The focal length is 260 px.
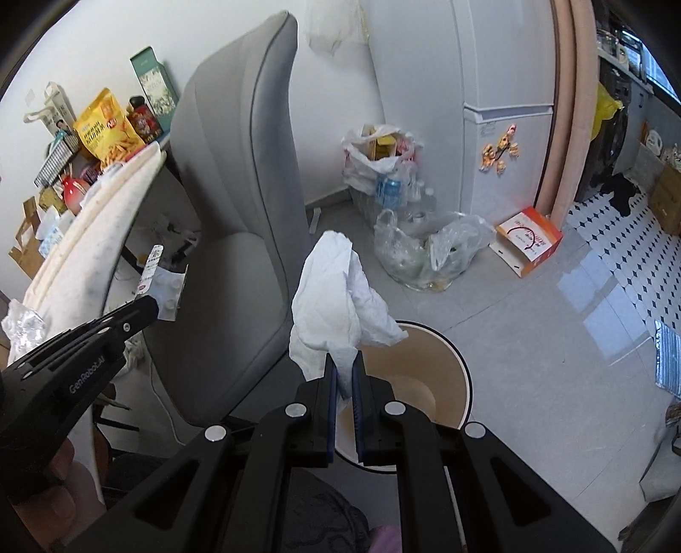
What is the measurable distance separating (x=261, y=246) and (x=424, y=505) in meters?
0.594

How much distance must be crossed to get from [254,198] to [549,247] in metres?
1.006

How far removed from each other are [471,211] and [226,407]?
879 mm

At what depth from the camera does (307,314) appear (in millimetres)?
138

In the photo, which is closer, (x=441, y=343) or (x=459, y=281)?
(x=441, y=343)

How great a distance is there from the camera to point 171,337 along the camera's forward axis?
0.495 metres

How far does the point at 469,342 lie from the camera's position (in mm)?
769

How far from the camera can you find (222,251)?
0.604m

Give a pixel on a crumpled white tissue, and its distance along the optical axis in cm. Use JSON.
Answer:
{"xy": [341, 298], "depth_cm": 13.6}

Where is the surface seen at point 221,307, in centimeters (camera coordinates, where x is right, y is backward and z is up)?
(-24.7, -50.7, -3.2)

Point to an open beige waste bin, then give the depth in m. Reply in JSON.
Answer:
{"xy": [462, 379], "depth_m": 0.357}

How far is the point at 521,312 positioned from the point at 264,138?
93.1 centimetres

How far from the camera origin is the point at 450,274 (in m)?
0.829

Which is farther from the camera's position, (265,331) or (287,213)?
(265,331)

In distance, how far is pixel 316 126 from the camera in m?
0.935

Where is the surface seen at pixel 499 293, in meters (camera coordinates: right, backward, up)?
(0.579, -0.831, -0.005)

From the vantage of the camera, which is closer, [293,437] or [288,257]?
[293,437]

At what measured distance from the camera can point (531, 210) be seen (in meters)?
0.852

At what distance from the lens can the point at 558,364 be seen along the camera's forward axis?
63.1 cm
